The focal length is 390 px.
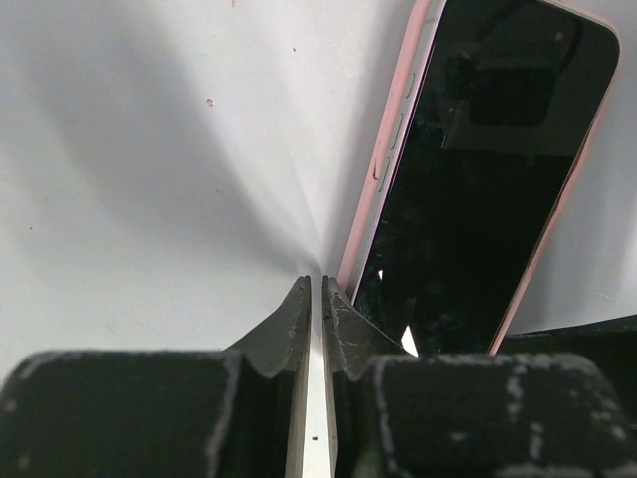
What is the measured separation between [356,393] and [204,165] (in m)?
0.110

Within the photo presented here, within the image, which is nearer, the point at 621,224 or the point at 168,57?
the point at 168,57

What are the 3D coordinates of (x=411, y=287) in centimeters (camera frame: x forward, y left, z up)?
(14.8, -3.6, -2.0)

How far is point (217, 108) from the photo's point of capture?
128mm

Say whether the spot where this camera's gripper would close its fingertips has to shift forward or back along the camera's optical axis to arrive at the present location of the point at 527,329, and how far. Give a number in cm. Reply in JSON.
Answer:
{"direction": "forward", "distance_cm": 2.7}

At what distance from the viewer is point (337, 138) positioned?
0.137 m

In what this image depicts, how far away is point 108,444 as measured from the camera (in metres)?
0.029

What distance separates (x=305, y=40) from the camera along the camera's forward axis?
0.408ft

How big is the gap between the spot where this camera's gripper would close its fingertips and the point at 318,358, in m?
0.039

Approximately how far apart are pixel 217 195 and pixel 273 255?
1.20 inches

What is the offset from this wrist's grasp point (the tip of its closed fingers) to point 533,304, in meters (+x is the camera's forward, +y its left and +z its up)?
(0.023, -0.100, -0.014)

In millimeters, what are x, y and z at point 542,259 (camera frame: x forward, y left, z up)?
(165, -98, -11)

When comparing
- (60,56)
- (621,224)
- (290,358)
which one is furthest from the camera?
(621,224)

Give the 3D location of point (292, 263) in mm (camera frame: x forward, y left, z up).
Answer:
(150, 10, -11)

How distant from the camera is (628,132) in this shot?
15.0cm

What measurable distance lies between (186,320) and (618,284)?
0.636 feet

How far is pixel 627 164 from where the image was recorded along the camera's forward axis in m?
0.155

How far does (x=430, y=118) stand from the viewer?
12.9 cm

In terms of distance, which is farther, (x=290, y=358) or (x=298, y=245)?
(x=298, y=245)

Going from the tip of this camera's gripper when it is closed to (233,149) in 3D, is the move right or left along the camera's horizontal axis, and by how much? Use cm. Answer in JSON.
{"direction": "left", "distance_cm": 2.8}

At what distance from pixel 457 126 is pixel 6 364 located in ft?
0.632

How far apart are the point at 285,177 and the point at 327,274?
0.139 feet

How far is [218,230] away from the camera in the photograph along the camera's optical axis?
0.142m

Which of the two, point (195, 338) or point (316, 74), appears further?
point (195, 338)

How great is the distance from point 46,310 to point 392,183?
13.8 centimetres

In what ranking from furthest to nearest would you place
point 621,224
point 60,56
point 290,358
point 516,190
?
point 621,224
point 516,190
point 60,56
point 290,358

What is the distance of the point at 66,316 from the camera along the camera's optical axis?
14.6cm
